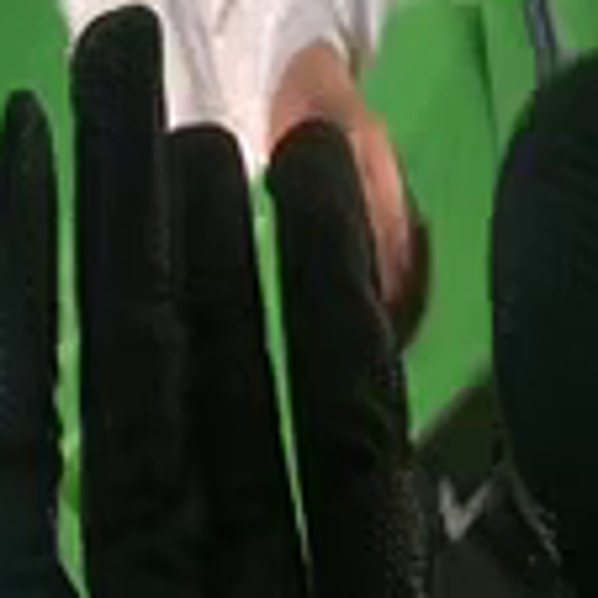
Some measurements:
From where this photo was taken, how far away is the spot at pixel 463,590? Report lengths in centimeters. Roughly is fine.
294cm
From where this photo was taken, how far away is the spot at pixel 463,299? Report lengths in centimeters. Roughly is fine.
165cm
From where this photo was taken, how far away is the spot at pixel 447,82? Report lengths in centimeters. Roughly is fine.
149cm
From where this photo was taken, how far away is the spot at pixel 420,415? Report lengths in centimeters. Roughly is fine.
177cm
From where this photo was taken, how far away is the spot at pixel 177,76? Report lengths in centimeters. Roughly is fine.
75cm
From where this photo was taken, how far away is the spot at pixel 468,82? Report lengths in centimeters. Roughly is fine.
149cm
